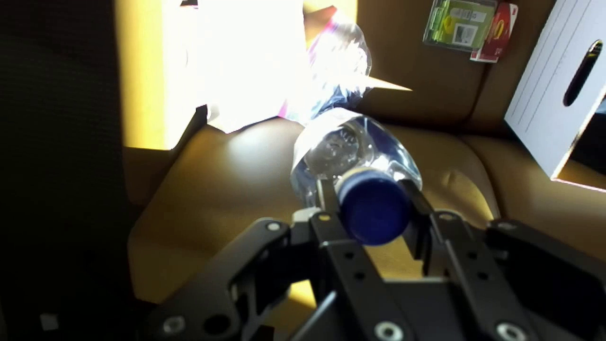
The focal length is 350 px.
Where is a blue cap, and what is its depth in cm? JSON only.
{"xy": [373, 199], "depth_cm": 14.8}
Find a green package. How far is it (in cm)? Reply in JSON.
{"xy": [459, 22], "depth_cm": 69.4}
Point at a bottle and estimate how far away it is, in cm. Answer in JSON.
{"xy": [350, 153], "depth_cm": 19.1}
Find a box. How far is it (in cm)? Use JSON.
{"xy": [558, 96], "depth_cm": 59.7}
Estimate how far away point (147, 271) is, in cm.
53.6
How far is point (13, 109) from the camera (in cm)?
131.4
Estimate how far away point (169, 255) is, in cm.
51.6
